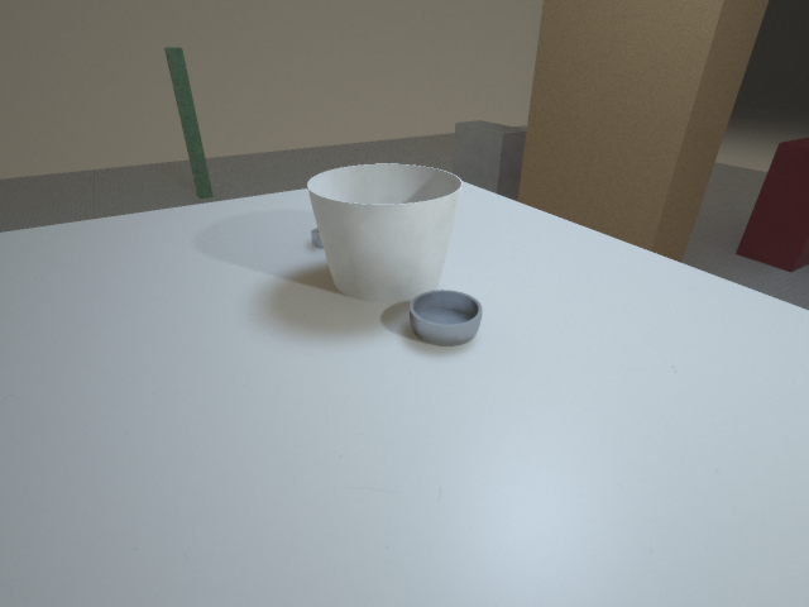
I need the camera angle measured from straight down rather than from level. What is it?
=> 60 deg
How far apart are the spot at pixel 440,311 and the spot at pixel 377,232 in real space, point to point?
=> 0.093m
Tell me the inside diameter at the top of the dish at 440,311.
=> 0.057m
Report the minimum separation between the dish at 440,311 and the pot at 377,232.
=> 0.023m
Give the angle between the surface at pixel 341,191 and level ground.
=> 82 deg
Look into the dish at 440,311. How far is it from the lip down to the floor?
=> 0.016m
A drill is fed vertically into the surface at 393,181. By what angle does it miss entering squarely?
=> 82 deg
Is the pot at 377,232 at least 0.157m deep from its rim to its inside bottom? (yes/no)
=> No
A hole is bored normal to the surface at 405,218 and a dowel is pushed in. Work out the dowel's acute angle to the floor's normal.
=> 83 deg
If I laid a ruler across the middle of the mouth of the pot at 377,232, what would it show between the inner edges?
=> 0.148m
